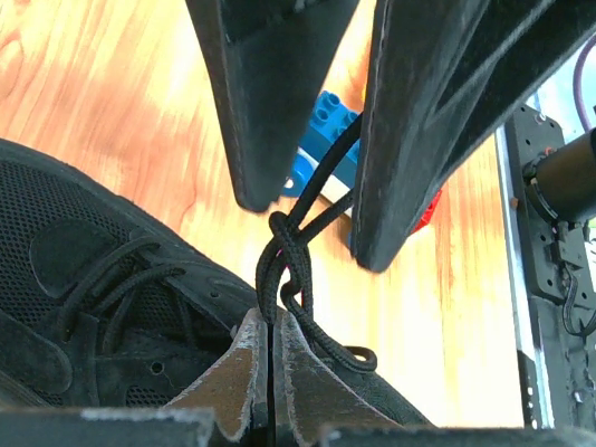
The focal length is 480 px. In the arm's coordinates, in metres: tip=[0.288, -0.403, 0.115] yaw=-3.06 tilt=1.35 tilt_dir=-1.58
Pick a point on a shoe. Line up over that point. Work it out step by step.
Shoe: at (65, 304)
Going straight down, the gripper lands at: (272, 320)
Error right in the image: about -0.060 m
Error up in the image: about 0.005 m
Image right, in the arm's axes = (cos(yaw), sin(yaw)) = (cos(-3.06), sin(-3.06)) = (-0.997, -0.082)
Image up, in the arm's axes = (-sin(yaw), cos(yaw)) = (0.082, -0.997)
Move = error right * image right + error up * image up = -0.060 * (-0.997, -0.082) + 0.005 * (0.082, -0.997) = (0.060, 0.000) m
Target = tip + move = (0.288, -0.403) + (0.060, 0.000) = (0.348, -0.403) m
Distance to move = sqrt(0.060^2 + 0.000^2) = 0.060 m
Lined up already (within 0.02 m)? 0.060 >= 0.02, so no
